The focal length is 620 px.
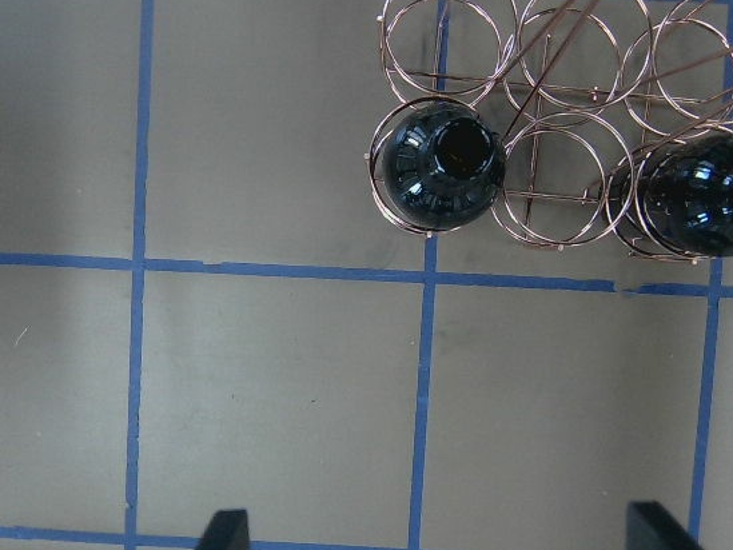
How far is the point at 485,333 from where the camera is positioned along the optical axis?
51.6cm

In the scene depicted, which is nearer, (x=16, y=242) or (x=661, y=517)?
(x=661, y=517)

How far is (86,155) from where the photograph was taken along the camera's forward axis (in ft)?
1.728

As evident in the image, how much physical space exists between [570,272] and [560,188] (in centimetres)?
7.1

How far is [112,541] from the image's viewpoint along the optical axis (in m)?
0.540

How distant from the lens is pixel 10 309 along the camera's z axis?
536mm

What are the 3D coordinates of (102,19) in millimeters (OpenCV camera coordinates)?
(-218, -211, 521)

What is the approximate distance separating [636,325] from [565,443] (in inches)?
4.61

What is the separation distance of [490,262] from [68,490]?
41.3cm

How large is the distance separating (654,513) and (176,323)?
17.93 inches

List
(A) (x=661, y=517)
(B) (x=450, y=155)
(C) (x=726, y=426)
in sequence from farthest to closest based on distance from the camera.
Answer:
(C) (x=726, y=426) > (B) (x=450, y=155) > (A) (x=661, y=517)

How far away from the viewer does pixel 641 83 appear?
467mm

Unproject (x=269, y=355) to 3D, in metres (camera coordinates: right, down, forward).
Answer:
(-0.083, 0.069, 0.526)

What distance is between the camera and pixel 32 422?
0.539m

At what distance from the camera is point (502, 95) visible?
1.670 feet

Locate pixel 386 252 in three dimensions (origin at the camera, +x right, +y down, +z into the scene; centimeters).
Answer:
(1.7, -1.8, 51.7)

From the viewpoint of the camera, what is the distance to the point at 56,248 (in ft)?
1.744

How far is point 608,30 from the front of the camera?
467 mm

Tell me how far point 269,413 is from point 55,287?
21.0 centimetres

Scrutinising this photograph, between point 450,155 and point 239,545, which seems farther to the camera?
point 450,155

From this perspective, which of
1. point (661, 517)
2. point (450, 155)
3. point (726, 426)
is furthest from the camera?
point (726, 426)

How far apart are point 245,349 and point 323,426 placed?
0.094m
